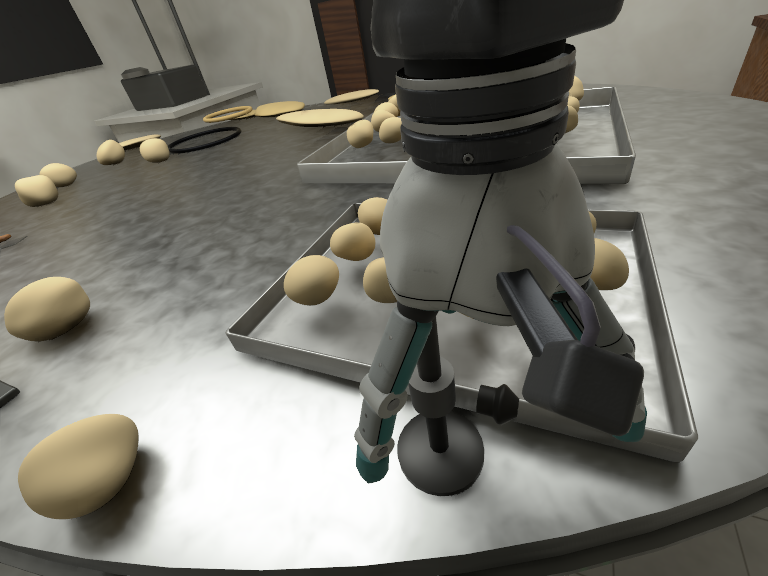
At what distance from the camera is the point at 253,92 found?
10.063 ft

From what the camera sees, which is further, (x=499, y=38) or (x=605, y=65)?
(x=605, y=65)

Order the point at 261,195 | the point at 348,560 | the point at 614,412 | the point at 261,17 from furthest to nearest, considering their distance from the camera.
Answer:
1. the point at 261,17
2. the point at 261,195
3. the point at 348,560
4. the point at 614,412

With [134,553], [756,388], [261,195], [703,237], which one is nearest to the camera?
[134,553]

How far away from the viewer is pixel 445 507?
37.3 centimetres

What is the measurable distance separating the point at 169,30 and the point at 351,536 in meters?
4.378

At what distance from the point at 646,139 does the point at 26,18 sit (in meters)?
3.718

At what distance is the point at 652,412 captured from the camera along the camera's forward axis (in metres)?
0.411

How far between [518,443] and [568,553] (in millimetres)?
110

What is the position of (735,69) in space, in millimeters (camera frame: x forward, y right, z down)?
(2118, 2073, -1289)

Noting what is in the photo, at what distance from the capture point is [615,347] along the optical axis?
0.163 meters

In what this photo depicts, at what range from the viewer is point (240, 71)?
336.2 centimetres

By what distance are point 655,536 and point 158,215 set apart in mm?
1425

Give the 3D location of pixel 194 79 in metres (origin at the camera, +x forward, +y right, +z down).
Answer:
(2.723, -1.436, -1.580)

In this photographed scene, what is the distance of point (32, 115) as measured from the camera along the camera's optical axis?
8.252 ft

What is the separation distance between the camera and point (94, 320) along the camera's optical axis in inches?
29.96

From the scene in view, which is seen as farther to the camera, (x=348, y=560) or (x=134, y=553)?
(x=134, y=553)

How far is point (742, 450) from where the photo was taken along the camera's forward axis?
0.370m

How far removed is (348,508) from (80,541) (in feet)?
1.012

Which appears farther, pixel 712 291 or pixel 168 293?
pixel 168 293

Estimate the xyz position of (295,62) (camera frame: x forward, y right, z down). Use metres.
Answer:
(3.108, -0.766, -1.951)

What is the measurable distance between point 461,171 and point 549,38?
0.042m

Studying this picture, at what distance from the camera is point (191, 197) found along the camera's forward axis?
4.273ft
